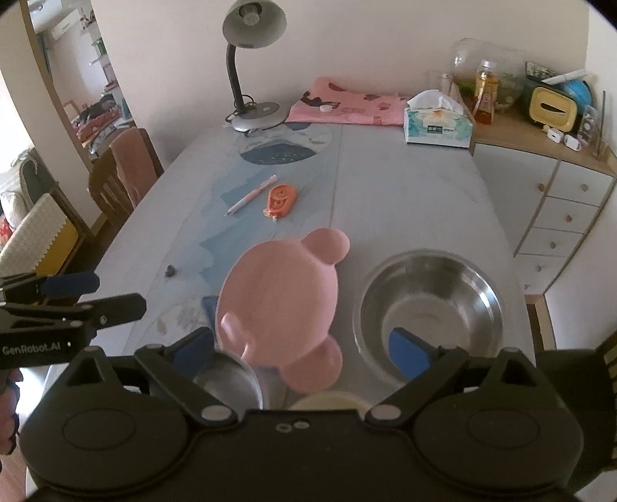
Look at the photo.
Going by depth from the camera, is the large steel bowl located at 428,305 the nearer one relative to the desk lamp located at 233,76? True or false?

true

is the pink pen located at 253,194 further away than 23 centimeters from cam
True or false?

true

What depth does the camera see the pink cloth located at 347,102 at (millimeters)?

approx. 786 millimeters

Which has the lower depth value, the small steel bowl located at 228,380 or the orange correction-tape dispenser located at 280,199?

the small steel bowl

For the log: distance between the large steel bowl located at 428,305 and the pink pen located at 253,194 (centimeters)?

approx. 38.1 centimeters

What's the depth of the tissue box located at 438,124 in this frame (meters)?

approx. 0.544 meters

